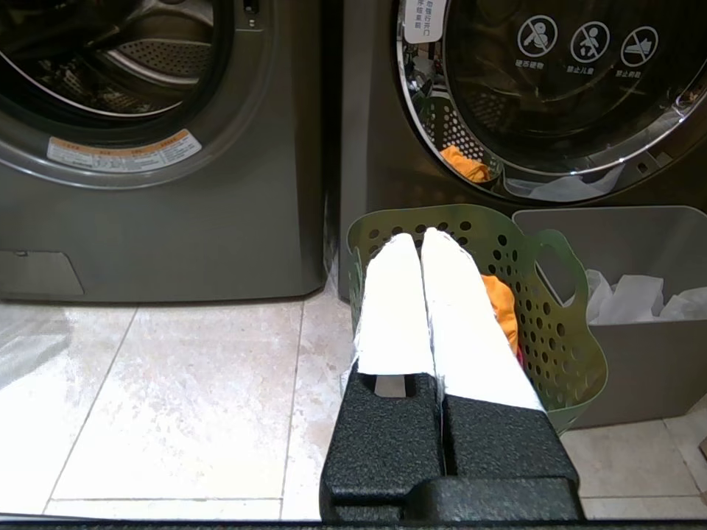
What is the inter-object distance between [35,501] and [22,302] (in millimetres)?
452

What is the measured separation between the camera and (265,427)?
809 millimetres

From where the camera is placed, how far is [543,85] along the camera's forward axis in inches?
27.43

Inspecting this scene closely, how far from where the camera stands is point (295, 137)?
2.580 ft

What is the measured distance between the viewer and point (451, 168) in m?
0.776

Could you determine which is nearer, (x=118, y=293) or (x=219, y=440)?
(x=219, y=440)

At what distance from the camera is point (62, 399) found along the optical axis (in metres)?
0.838

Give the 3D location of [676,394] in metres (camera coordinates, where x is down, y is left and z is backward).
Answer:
(0.219, -0.548, -0.768)

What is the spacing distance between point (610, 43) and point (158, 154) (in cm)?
71.7

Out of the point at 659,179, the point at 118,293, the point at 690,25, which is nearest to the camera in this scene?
the point at 690,25

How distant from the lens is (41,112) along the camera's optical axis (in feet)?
2.563

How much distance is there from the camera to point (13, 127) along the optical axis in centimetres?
77.5

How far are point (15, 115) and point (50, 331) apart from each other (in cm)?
40.8

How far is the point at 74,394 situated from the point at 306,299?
454 millimetres

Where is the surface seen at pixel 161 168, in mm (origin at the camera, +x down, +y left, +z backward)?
(-162, 320, -817)

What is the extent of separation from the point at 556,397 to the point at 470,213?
12.48 inches

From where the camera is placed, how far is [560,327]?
633mm

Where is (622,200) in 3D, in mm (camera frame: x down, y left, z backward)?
(-114, -474, -805)

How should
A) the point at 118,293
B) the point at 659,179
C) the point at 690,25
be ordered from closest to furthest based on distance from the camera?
1. the point at 690,25
2. the point at 659,179
3. the point at 118,293

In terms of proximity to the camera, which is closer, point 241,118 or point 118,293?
point 241,118

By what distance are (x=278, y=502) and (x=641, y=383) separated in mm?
593

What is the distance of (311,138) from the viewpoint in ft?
2.630

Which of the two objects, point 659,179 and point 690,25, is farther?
point 659,179
